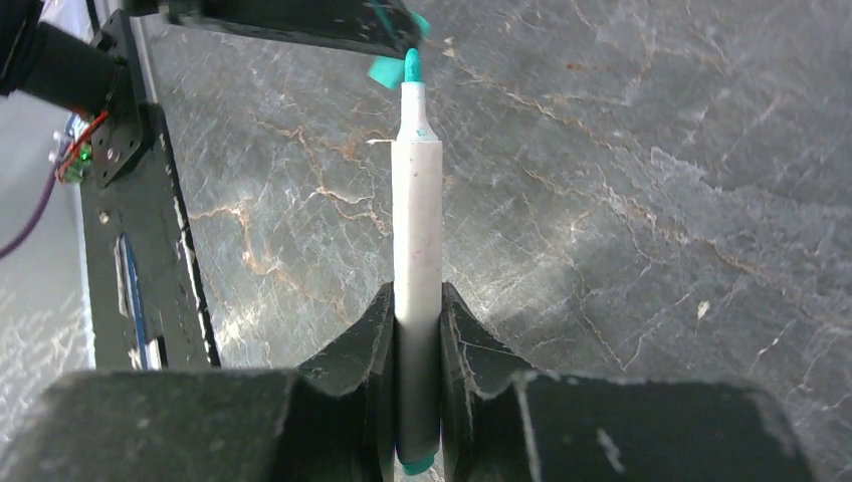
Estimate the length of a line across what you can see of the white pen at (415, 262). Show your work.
Real size ≈ 1.2 cm
Opposite edges: (394, 262), (441, 262)
Size in pixels = 441 - 394 = 47 px
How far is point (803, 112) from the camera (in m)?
0.14
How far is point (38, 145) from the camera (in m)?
0.48
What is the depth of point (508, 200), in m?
0.19
